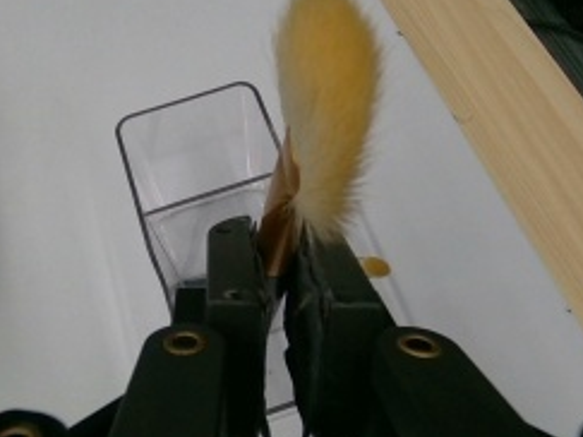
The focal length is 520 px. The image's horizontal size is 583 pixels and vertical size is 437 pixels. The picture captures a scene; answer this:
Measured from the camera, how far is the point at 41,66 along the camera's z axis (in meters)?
0.342

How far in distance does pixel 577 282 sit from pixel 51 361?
0.304 meters

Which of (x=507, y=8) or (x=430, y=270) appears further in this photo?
(x=507, y=8)

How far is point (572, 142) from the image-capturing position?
0.371 m

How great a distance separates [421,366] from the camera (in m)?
0.070

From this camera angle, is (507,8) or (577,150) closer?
(577,150)

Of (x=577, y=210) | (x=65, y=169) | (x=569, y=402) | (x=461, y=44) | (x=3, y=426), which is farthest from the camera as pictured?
(x=461, y=44)

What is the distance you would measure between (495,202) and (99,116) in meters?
0.249

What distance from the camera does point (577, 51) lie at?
4.761ft

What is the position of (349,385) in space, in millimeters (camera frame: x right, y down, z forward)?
(8, 25, 79)

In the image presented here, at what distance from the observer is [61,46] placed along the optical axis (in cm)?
34.9

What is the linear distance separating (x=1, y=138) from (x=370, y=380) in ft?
1.056

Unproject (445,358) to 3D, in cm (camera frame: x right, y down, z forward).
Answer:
(2.0, 1.8, 7.2)

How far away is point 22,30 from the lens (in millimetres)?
353

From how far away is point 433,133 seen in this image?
1.111 feet

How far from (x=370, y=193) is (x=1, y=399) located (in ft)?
0.776

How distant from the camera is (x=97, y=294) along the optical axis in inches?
11.09

